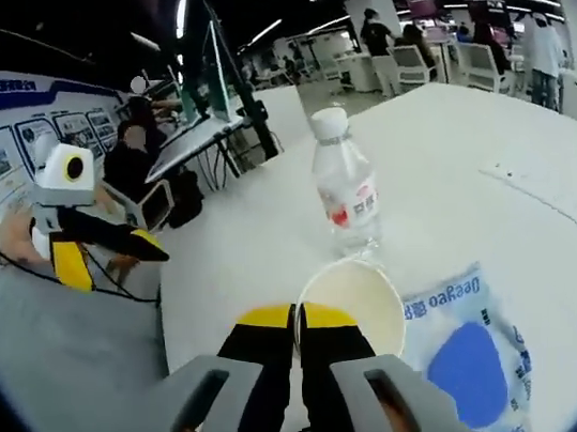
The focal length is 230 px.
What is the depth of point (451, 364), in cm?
12.3
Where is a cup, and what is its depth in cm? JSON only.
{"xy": [350, 304], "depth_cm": 11.9}
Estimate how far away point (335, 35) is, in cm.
428.0
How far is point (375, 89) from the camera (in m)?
3.560
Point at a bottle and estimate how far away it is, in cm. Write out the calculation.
Position in the image: (345, 194)
Edge pixels: (317, 188), (373, 168)
Span in the image = √((373 − 317)² + (188 − 168)²) = 59 px
Actual span ≈ 5.6 cm
Distance from the camera = focal length × actual span / span in the image = 230 × 5.6 / 59 = 21.8 cm
